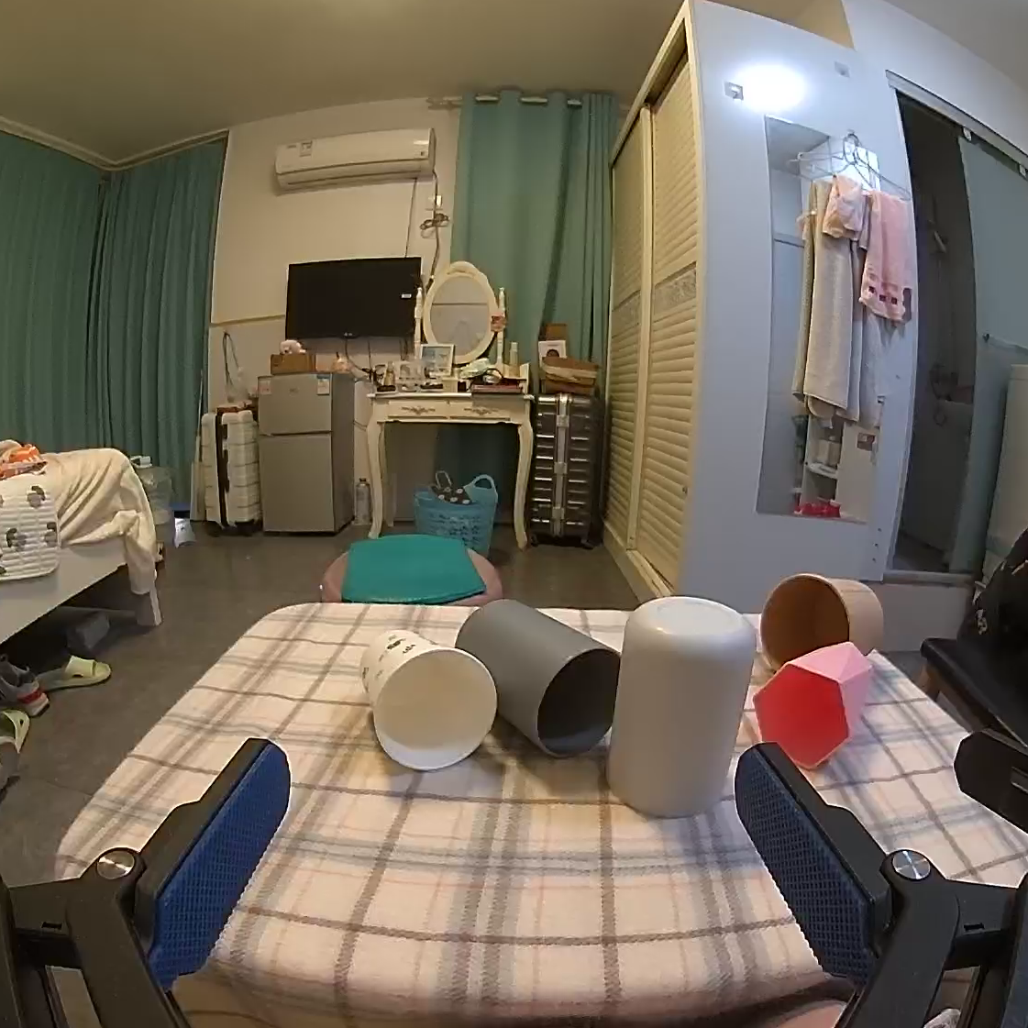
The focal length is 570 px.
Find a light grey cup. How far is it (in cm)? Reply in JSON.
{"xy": [679, 708], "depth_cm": 25.5}
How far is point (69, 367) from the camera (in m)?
2.469
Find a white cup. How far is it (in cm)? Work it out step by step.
Position in the image: (426, 703)
Edge pixels: (371, 710), (493, 681)
Span in the image = sqrt((493 - 371)^2 + (710 - 681)^2) = 125 px
True span: about 6.9 cm
Depth = focal length * true span / span in the image = 570 * 6.9 / 125 = 31.5 cm
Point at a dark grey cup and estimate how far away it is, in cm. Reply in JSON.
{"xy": [541, 685], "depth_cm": 29.8}
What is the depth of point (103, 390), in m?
2.766
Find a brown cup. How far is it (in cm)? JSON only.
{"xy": [821, 616], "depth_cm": 44.1}
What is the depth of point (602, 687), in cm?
34.4
